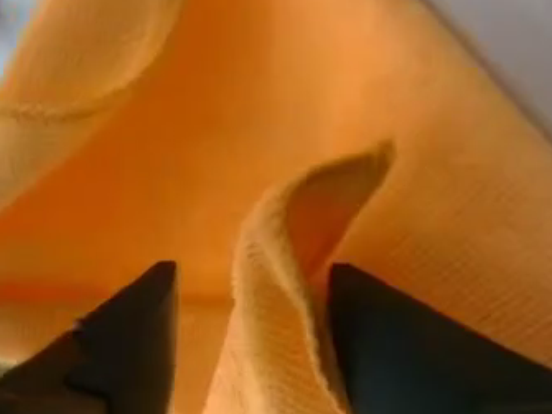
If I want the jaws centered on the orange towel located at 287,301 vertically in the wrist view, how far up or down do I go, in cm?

down by 0.1

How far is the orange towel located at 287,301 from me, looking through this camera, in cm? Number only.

10.6

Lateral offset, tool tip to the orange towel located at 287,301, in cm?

right by 0.6

